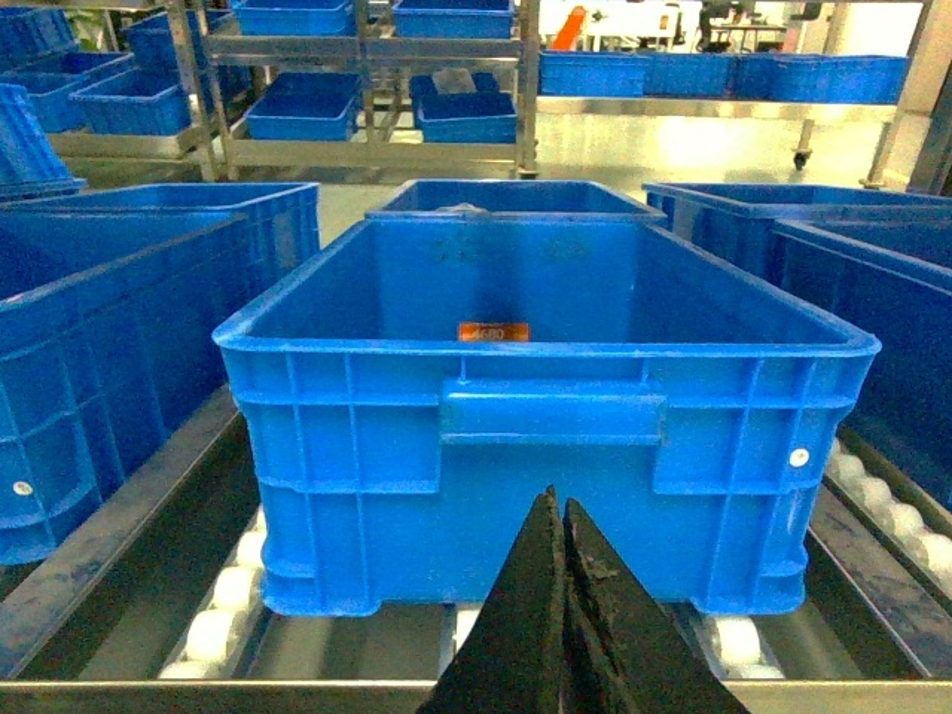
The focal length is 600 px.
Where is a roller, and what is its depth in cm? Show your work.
Location: (735, 640)
Endpoints: (712, 644), (757, 635)
Apparent span = √((757 − 712)² + (644 − 635)²) = 46 px
Actual span ≈ 2.5 cm
Distance from the camera = focal length × actual span / apparent span = 600 × 2.5 / 46 = 32.6 cm
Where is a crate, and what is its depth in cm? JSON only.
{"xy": [113, 301], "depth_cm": 42.2}
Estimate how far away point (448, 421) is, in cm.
27.1
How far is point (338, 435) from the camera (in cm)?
28.9
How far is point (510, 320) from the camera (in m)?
0.690
